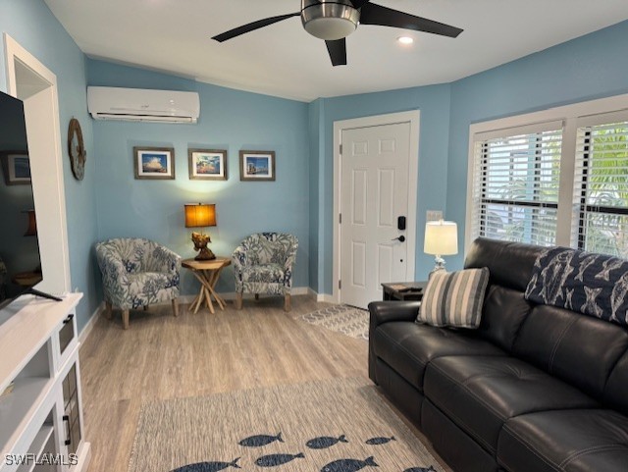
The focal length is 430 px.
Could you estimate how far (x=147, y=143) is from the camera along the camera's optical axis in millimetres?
4895

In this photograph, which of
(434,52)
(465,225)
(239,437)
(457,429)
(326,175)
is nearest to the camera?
(457,429)

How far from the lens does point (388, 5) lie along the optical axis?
261cm

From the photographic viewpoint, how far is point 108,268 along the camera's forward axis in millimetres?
4215

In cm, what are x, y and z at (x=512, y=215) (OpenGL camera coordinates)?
(164, 17, -352)

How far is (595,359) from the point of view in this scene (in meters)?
1.97

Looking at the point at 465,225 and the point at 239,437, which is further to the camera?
the point at 465,225

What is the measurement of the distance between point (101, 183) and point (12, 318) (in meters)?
3.37

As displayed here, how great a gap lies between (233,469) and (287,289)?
278 cm

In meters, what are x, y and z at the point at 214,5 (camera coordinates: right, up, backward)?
(-0.65, 1.51, -2.80)

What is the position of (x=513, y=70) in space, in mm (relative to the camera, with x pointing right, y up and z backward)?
(1596, 1325, -3416)

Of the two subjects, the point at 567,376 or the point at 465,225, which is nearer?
the point at 567,376

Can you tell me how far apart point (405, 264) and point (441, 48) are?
7.06 feet

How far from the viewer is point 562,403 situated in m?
1.83

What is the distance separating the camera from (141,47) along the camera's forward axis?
13.0ft

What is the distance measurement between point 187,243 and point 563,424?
14.1 feet

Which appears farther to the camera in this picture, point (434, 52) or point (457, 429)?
point (434, 52)

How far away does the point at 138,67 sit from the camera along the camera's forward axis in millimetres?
4719

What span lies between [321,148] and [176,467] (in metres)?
3.78

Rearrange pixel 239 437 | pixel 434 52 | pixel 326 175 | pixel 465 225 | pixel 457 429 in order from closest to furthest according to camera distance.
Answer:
pixel 457 429, pixel 239 437, pixel 434 52, pixel 465 225, pixel 326 175

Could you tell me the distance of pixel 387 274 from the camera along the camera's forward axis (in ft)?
15.4

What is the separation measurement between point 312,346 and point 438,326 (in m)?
1.37

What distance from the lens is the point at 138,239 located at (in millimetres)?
4777
